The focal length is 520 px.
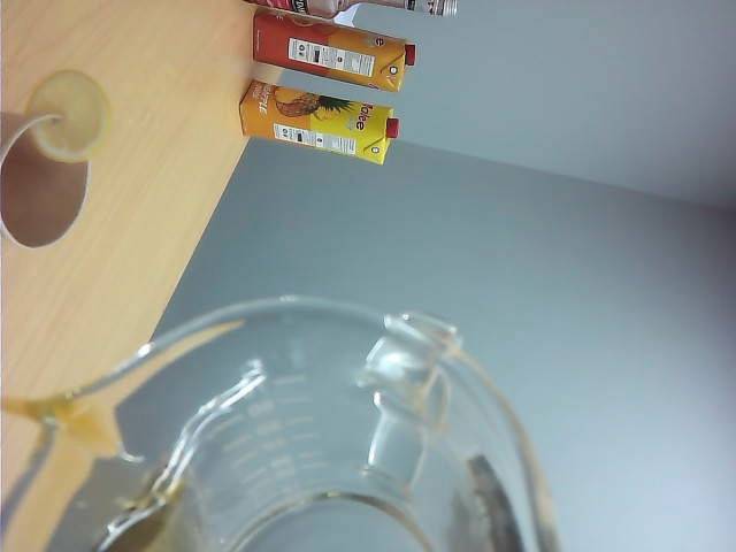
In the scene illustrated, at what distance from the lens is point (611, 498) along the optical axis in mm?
1256

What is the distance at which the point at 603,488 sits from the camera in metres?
1.272

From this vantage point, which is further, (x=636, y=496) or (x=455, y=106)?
(x=455, y=106)

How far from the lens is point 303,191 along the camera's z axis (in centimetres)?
210.3

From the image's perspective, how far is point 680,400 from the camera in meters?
1.444

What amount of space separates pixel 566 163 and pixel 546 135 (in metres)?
0.148

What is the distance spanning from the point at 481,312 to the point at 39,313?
134.4 cm

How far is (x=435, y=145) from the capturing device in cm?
218.0

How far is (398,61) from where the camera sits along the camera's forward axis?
0.786m

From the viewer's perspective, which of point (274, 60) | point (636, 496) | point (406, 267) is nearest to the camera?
point (274, 60)

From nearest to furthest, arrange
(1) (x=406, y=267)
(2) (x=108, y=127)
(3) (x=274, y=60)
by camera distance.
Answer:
(2) (x=108, y=127)
(3) (x=274, y=60)
(1) (x=406, y=267)

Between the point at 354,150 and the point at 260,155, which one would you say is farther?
the point at 260,155

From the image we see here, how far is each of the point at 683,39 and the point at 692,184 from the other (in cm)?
55.6

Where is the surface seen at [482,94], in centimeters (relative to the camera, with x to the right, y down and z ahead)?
(40.9, -68.1, 199.0)

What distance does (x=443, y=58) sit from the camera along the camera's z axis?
194.0 centimetres

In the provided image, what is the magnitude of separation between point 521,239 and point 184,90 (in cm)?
146.0

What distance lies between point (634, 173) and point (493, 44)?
740 millimetres

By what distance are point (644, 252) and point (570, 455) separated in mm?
871

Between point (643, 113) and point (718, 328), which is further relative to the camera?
point (643, 113)

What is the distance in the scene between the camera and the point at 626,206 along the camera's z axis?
2.007 meters

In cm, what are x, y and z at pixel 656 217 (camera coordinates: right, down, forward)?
(105.6, -21.2, 197.2)

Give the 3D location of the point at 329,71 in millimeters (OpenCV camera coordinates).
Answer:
(-70, -314, 812)

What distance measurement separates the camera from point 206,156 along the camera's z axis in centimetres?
72.4
